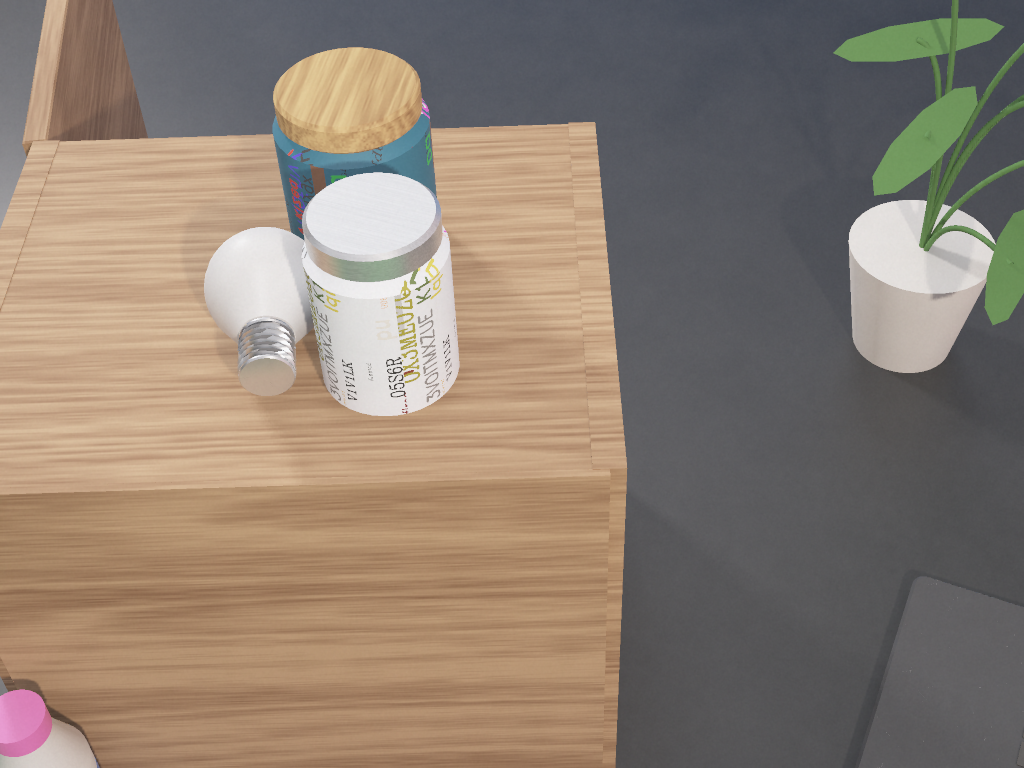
Input: How far away from the viewer does the point at (981, 749) sit? (Unit: m)
Output: about 0.824 meters
Input: I'd like the distance from the camera to the jar at (381, 293). (Unit: m)
Output: about 0.587 meters
Input: Please give distance of the jar at (381, 293) from the bulb at (261, 304). (Unit: m)
Output: about 0.075 meters
Input: Based on this photo, what's the distance between the point at (223, 696) and the point at (981, 749)? (Unit: m)
Output: about 0.433 meters
Input: Please report the distance between the lens and the point at (781, 615). (Unit: m)
Output: about 0.908 meters
Input: Do you think the point at (976, 206) or the bulb at (261, 304) is closer to the camera?
Output: the bulb at (261, 304)
Input: For the point at (223, 696) and the point at (749, 527), which is farther from the camera?
Output: the point at (749, 527)
